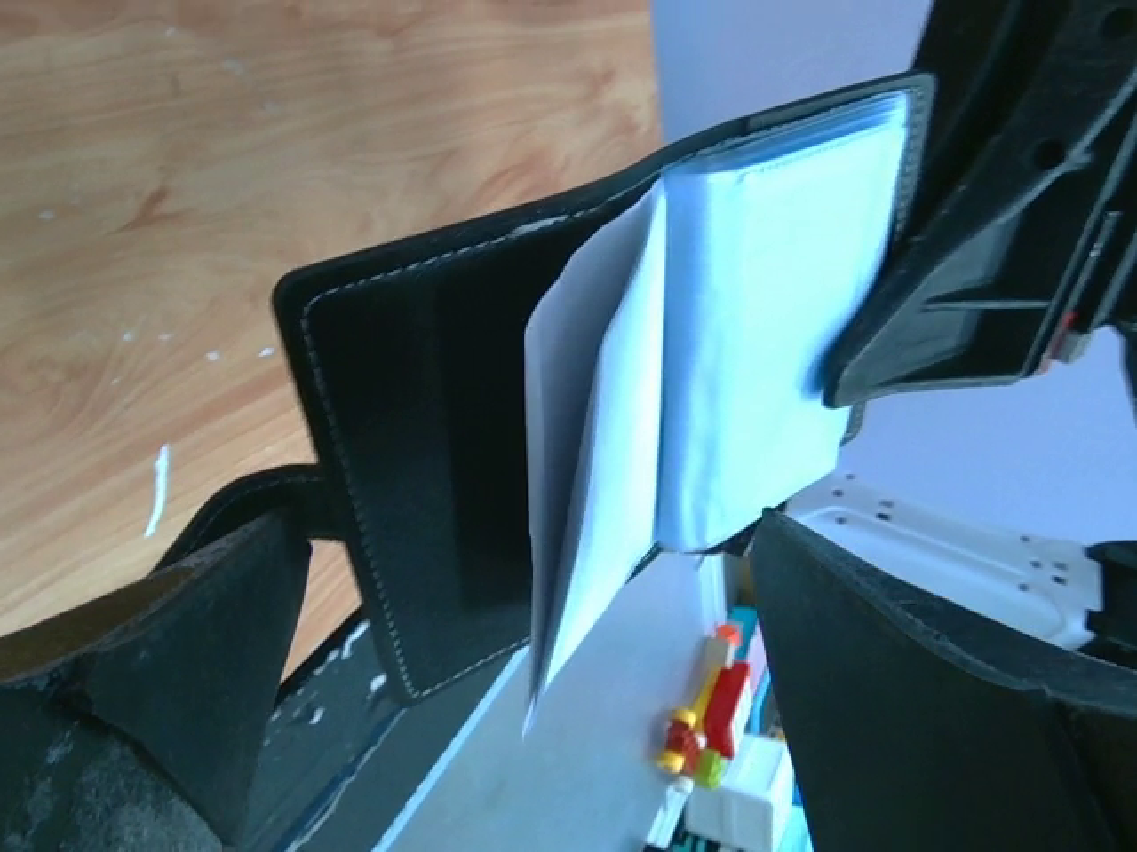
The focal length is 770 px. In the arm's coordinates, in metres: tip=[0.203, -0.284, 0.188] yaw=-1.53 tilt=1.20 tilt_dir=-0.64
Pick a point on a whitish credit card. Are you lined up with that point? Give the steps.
Whitish credit card: pixel (590, 460)
Where the gripper would land if lowered straight down: (526, 523)
Error right in the image ≈ -0.008 m (measured in the arm's xy plane; from this camera angle, the point appears right of the landing spot)
Error up in the image ≈ 0.014 m
Image right, in the arm's axes = (cos(yaw), sin(yaw)) = (cos(-1.53), sin(-1.53)) = (0.041, -0.999)
Image up, in the arm's axes = (-sin(yaw), cos(yaw)) = (0.999, 0.041)
Move = error right × image right + error up × image up = -0.008 × (0.041, -0.999) + 0.014 × (0.999, 0.041) = (0.014, 0.009) m
Goal = tip + move = (0.203, -0.284) + (0.014, 0.009) = (0.217, -0.275) m
Distance to move = √(0.014² + 0.009²) = 0.017 m
Lined up (within 0.02 m)? 0.017 < 0.02, so yes
